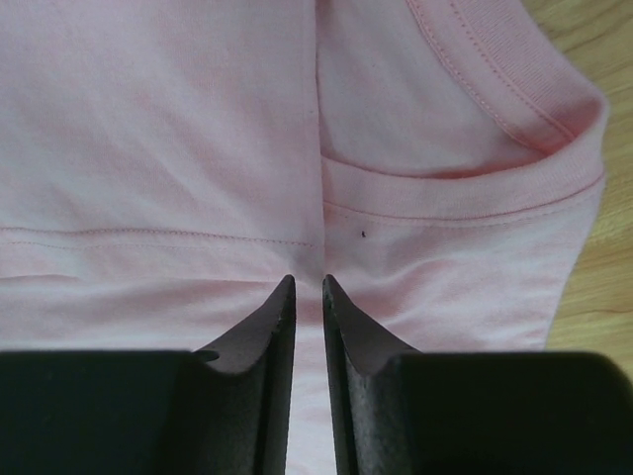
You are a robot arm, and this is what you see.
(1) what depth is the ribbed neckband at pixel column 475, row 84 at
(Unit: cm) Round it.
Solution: 11 cm
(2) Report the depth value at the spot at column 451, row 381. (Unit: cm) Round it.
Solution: 3 cm
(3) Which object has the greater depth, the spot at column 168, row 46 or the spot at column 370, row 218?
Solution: The spot at column 370, row 218
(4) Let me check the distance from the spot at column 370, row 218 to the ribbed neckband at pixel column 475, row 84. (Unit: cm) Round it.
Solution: 5 cm
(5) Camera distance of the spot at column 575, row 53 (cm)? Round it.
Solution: 11 cm
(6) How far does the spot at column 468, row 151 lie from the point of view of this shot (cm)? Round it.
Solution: 12 cm
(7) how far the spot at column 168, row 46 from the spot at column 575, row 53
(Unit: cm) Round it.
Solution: 12 cm
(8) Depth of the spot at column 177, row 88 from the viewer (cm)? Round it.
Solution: 12 cm
